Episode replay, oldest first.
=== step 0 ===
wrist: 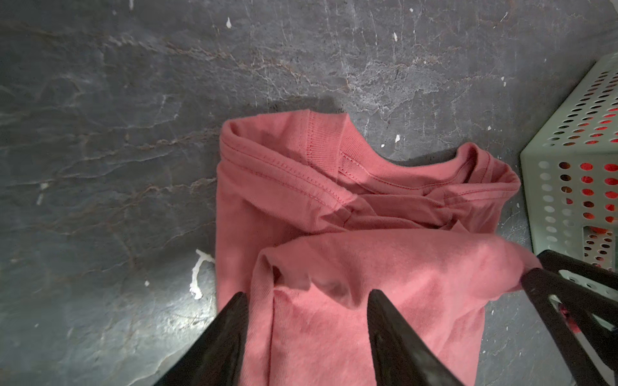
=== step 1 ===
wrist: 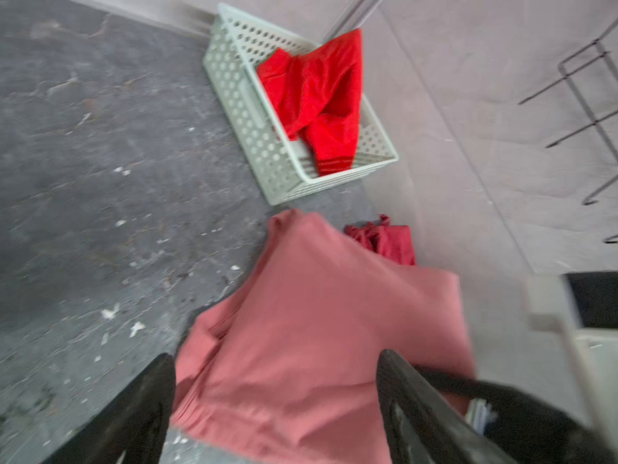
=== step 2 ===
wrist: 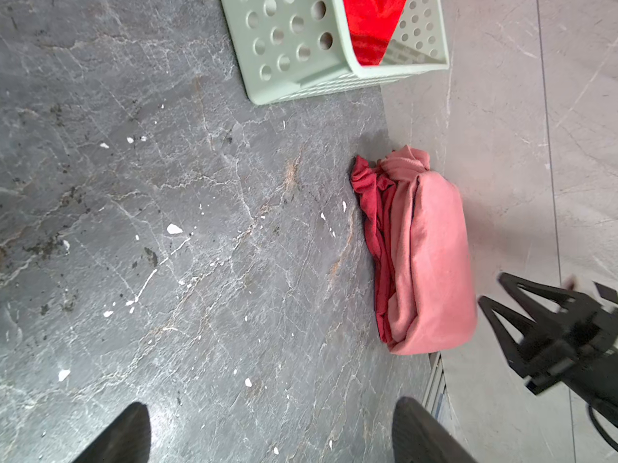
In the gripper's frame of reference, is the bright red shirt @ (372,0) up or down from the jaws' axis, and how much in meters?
0.140 up
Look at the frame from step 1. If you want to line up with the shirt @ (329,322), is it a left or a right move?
right
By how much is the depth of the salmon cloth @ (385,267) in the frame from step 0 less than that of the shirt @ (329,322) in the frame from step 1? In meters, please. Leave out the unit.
0.121
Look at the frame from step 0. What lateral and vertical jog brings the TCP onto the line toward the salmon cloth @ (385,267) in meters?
0.040 right, 0.002 up
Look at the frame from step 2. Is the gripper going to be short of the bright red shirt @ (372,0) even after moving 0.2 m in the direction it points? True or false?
True
